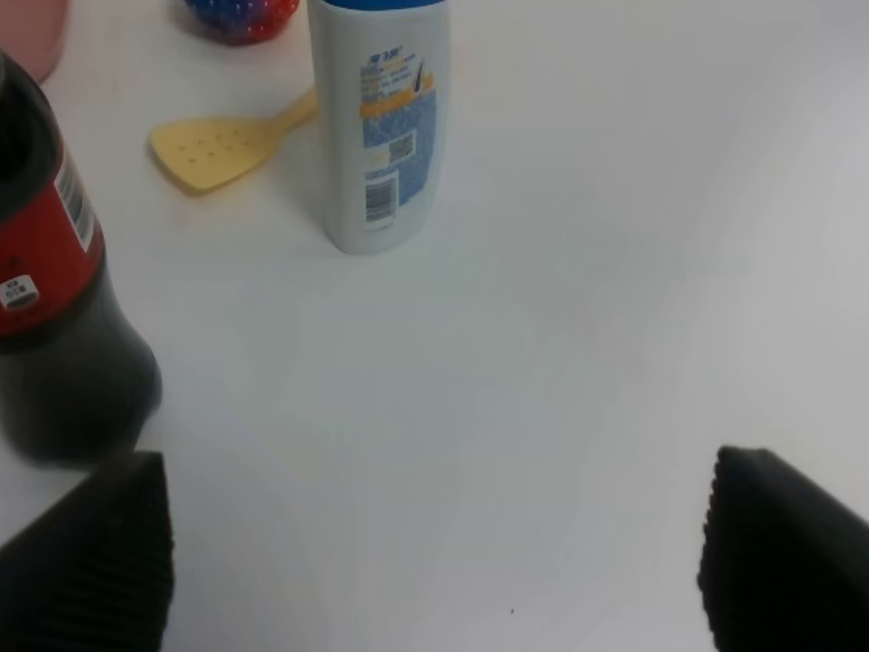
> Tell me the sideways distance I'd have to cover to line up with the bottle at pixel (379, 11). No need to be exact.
left by 0.01 m
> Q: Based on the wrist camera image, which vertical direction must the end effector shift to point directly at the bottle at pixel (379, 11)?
up
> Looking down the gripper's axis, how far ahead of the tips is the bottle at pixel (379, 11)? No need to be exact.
roughly 0.25 m
